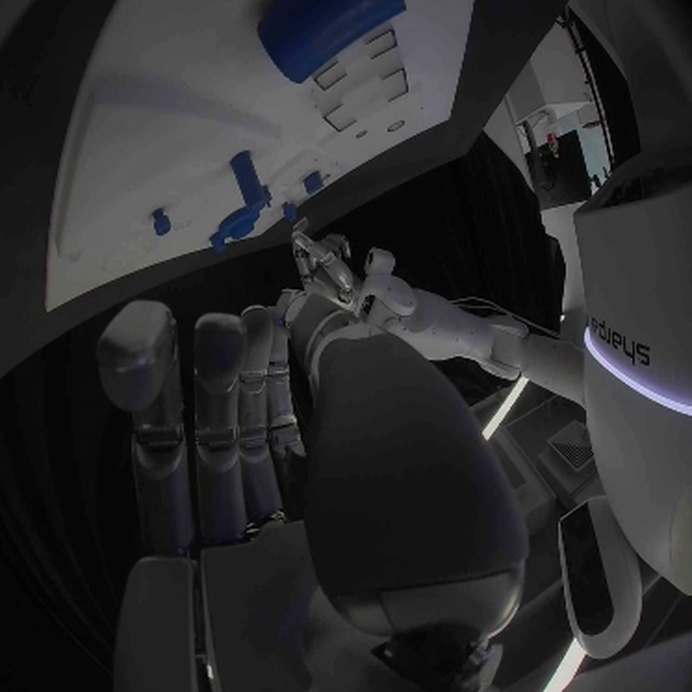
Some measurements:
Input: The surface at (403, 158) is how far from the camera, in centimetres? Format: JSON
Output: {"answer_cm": 44.4}
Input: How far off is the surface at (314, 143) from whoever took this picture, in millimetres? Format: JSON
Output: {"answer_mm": 227}
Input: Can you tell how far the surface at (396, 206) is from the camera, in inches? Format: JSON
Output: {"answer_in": 42.8}
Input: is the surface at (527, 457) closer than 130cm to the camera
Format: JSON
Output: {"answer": false}
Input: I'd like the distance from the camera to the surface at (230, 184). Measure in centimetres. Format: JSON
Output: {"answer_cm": 19.0}
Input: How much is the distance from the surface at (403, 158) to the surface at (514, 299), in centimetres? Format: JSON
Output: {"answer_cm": 123.5}
